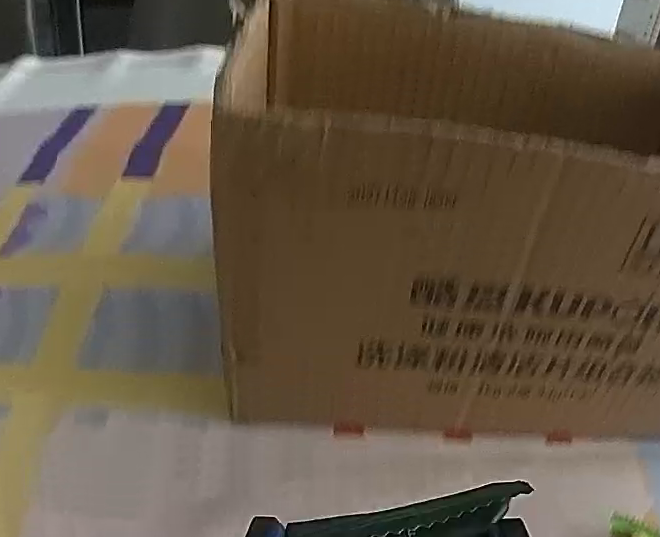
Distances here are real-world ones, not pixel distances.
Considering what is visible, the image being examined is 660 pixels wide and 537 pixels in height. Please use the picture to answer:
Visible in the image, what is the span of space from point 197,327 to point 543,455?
0.184 meters

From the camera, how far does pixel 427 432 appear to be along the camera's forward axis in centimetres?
26.8

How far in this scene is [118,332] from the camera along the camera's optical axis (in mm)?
308

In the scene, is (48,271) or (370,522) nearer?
(370,522)

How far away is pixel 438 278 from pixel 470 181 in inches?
1.57

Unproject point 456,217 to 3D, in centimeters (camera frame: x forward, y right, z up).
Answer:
(18.8, 3.9, 1.6)

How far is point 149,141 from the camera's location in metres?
0.474

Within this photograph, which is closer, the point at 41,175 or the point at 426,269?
the point at 426,269

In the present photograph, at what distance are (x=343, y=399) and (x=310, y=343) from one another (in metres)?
0.037

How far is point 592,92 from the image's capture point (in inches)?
11.84

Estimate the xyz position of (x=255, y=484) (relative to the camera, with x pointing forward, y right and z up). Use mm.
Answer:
(243, -32, -89)

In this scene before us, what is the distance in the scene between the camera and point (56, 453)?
0.814ft

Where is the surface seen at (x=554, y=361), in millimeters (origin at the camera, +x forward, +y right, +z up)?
(231, 89, -35)

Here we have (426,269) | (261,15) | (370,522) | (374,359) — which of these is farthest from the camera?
(261,15)

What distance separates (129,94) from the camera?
1.814ft

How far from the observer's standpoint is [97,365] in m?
0.289

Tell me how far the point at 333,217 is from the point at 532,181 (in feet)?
0.202

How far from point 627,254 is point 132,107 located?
0.459 metres

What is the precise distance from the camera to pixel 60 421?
262 mm

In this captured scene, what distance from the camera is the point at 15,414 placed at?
0.263 m

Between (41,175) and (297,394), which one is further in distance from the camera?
(41,175)

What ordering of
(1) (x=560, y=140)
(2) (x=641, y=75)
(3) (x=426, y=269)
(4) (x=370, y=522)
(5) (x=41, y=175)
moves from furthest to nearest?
(5) (x=41, y=175) > (1) (x=560, y=140) > (2) (x=641, y=75) > (3) (x=426, y=269) > (4) (x=370, y=522)

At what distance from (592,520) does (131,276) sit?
0.275m
